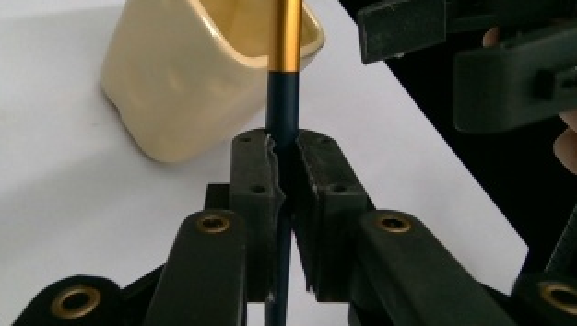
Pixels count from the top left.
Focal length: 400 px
Query: Compute the depth of point (421, 28) in camera coordinates.
Result: 7.1 inches.
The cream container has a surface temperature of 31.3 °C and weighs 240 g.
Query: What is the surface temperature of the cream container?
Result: The cream container's surface temperature is 31.3 °C.
Query: I'm trying to tell which is farther from the camera, point (404, 201) or point (139, 269).
Result: Point (404, 201).
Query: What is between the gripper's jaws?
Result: A thin dark blue and gold stick
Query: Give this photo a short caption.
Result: Black gripper at work near a cream container
Query: Tell me the distance between the camera and the cup at (188, 63).
Result: 7.5 inches.
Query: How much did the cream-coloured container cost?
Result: The photo doesn't show what the container cost, so I can't tell.
Query: Tell me how far into the scene the spot at (288, 28) sits, measured from the camera.
Result: 3.4 inches.
